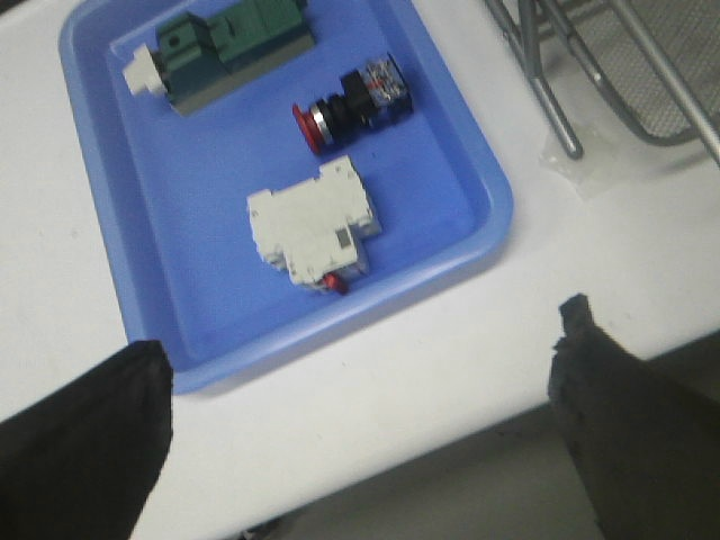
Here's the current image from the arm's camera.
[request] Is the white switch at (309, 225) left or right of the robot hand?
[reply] Left.
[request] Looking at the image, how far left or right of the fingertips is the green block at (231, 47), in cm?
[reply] 8.4 cm left.
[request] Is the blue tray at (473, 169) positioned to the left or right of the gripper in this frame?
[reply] Right.
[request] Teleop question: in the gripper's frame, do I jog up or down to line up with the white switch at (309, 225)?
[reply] Down.
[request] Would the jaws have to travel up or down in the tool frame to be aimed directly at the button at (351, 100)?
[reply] Up.
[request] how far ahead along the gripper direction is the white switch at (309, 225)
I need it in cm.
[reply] 22.0 cm.
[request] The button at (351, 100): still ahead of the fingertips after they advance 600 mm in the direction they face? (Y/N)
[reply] N.
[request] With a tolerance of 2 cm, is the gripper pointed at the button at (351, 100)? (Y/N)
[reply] N.
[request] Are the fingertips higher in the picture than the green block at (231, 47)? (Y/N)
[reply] N.
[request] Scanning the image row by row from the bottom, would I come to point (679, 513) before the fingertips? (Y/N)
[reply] Y.
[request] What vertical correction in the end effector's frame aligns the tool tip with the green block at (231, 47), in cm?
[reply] 6.6 cm up.
